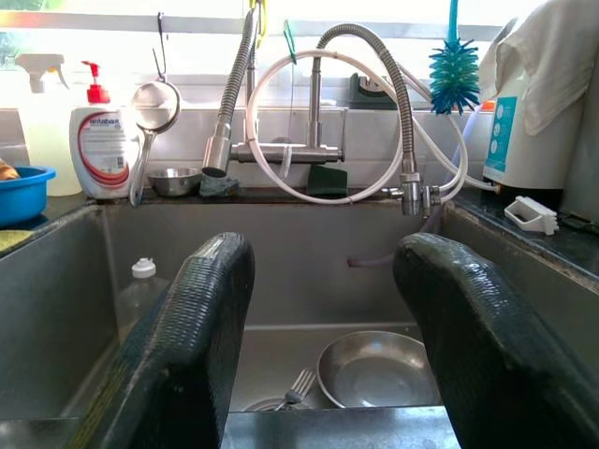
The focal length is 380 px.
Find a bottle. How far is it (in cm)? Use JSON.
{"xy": [44, 111], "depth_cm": 52.4}
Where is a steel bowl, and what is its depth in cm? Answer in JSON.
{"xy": [169, 181], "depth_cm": 54.9}
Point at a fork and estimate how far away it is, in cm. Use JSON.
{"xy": [300, 388], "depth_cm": 49.1}
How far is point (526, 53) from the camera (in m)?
0.466
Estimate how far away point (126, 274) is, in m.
0.571
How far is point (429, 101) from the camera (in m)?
0.467
